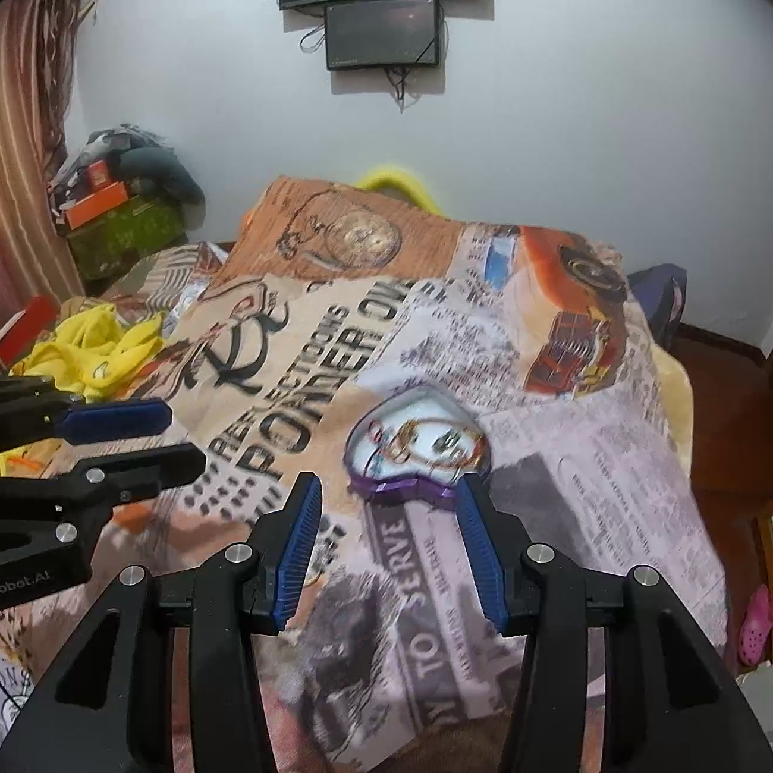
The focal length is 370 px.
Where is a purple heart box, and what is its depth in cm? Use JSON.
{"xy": [411, 449], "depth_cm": 25.2}
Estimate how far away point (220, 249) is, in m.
0.912
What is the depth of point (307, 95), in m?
1.035
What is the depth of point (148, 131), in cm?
114.9
